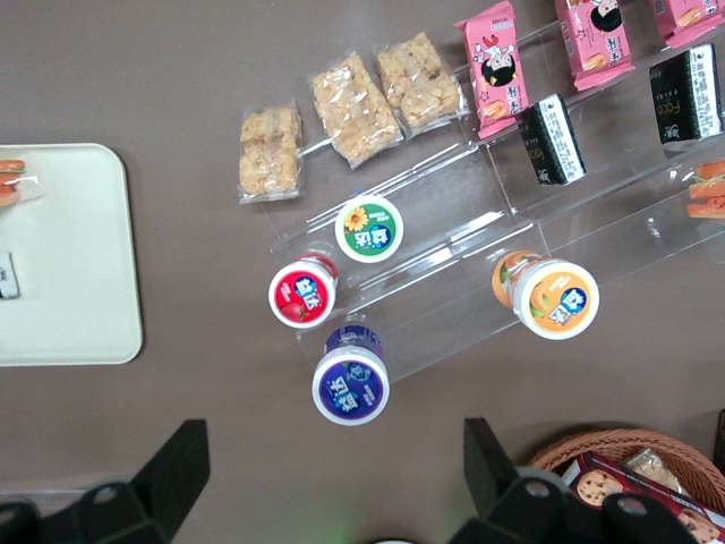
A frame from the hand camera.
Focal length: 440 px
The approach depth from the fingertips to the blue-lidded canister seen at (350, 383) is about 15.0 cm.
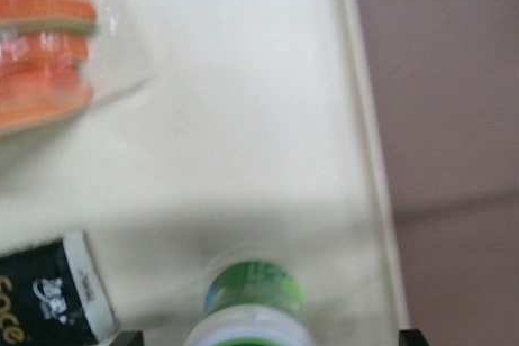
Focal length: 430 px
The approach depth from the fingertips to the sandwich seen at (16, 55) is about 2.6 cm.
